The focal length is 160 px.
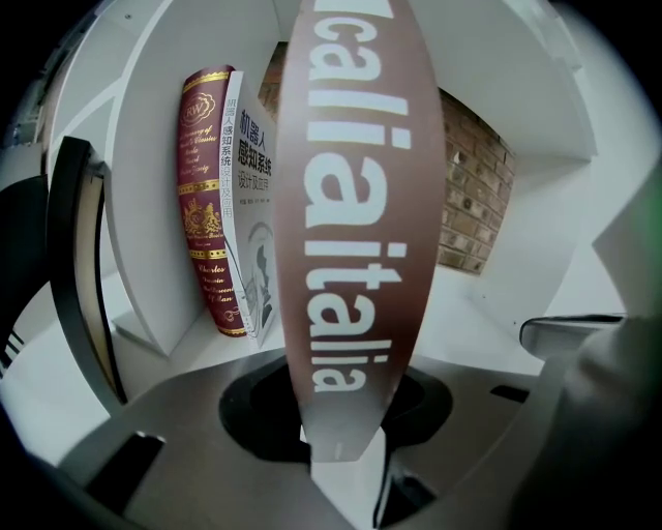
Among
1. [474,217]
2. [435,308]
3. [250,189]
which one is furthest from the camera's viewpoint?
[474,217]

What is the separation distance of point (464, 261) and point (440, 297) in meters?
0.21

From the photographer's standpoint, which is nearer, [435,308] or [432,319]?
[432,319]

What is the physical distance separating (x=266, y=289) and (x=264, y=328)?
0.05 metres

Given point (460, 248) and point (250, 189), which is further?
point (460, 248)

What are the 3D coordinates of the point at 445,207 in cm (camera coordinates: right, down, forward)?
(31.8, -16.6, 36.8)

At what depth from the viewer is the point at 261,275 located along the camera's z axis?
0.17 m

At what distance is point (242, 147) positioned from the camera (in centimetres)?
9.8

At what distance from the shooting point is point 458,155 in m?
0.30

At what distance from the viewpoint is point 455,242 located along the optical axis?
0.42 meters

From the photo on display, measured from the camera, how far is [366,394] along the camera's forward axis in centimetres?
6.3

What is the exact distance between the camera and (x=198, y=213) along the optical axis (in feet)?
0.34

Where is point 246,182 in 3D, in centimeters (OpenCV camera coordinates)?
(-7.6, -7.4, 11.9)

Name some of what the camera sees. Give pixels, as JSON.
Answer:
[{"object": "book", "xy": [345, 207]}]

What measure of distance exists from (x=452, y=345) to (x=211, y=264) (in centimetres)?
37.2

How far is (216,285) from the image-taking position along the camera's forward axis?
0.437ft

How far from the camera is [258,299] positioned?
0.17 metres

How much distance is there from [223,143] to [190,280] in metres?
0.16
